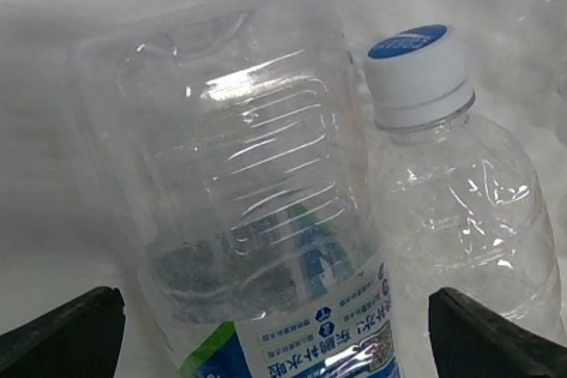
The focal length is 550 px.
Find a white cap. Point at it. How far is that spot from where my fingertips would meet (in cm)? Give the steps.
Where the fingertips would meet: at (275, 296), depth ≈ 14.9 cm
White cap: at (416, 76), depth ≈ 15.8 cm
Ahead = object depth - fingertip depth = 15.8 - 14.9 = 0.9 cm
Right of the fingertips ≈ 4.0 cm
Down from the fingertips ≈ -6.2 cm
Total distance = sqrt(ahead^2 + right^2 + down^2) = sqrt(0.9^2 + 4.0^2 + (-6.2)^2) = 7.4 cm
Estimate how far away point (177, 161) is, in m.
0.175
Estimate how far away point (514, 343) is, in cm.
9.9
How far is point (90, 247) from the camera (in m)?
0.171
